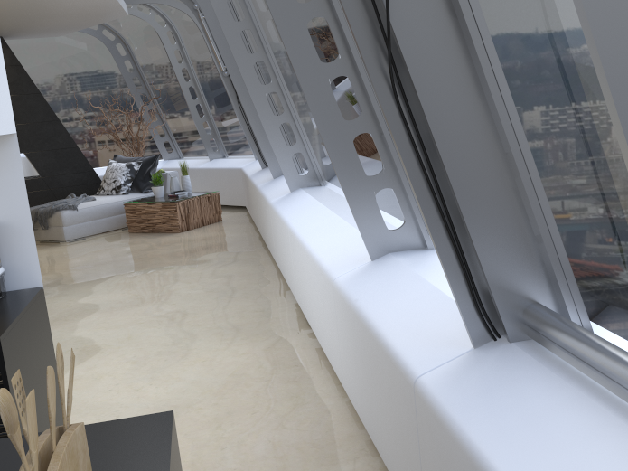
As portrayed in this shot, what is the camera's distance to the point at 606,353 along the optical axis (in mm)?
1973

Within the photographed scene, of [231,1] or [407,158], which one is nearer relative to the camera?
[407,158]

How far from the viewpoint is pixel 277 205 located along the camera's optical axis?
7.05 meters

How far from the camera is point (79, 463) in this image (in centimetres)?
146

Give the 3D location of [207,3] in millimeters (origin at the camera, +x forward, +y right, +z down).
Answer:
(8566, -1127, -2462)

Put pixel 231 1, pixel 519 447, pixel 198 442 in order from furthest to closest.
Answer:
pixel 231 1, pixel 198 442, pixel 519 447

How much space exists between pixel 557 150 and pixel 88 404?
3.29m

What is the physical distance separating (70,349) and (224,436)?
2202 mm

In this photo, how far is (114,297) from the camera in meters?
7.10

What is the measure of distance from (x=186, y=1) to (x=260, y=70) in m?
2.06

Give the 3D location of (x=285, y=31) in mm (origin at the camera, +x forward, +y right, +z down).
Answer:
(3805, -131, -966)

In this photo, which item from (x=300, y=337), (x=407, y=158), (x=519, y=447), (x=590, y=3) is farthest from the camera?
(x=300, y=337)

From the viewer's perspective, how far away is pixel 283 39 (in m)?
3.81

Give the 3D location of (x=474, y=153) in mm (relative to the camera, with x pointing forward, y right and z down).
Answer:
(2356, 476, -244)

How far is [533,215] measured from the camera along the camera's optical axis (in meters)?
2.36

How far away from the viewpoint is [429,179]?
7.93ft

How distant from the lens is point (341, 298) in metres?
3.82

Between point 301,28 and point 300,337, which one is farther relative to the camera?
point 300,337

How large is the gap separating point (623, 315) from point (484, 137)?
25.5 inches

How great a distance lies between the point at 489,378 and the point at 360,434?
1.49 meters

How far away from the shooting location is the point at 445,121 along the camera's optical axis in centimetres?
233

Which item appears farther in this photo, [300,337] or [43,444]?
[300,337]

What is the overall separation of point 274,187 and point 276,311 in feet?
8.18
